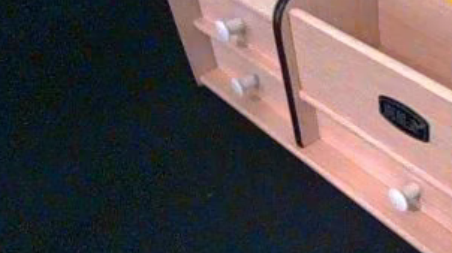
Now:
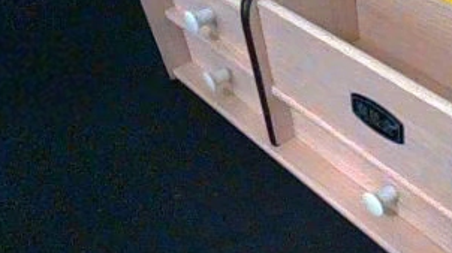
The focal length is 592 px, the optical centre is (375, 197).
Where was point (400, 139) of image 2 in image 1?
[426, 138]
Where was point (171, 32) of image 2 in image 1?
[199, 40]
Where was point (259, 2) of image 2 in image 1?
[291, 11]
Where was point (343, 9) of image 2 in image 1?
[366, 18]
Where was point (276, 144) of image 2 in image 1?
[302, 145]
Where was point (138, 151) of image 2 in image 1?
[170, 154]
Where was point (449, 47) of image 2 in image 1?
out of view
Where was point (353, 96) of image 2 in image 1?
[381, 98]
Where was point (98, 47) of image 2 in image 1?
[125, 55]
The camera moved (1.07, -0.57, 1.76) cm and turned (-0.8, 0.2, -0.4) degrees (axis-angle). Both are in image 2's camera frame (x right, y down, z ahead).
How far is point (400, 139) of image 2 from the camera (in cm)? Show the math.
In image 1: (426, 138)
Lens distortion: small
Without the rotation = (426, 138) rotated by (0.8, -0.2, 0.4) degrees = (424, 130)
Disparity in x = 424 - 400 = 24 px
Pixels from centre = 424 - 375 = 49 px
Depth = (focal length * move right - pixels from centre * move ahead) / disparity = (592 * 1.07 - 49 * 1.76) / 24 = (633.44 - 86.24) / 24 = 547.2 / 24 = 22.8 cm
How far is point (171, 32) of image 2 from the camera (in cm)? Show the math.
In image 1: (199, 40)
Lens distortion: small
Without the rotation = (199, 40) rotated by (0.8, -0.2, 0.4) degrees = (197, 30)
Disparity in x = 197 - 171 = 26 px
Pixels from centre = 197 - 375 = -178 px
Depth = (focal length * move right - pixels from centre * move ahead) / disparity = (592 * 1.07 - (-178) * 1.76) / 26 = (633.44 - (-313.28)) / 26 = 946.72 / 26 = 36.4 cm
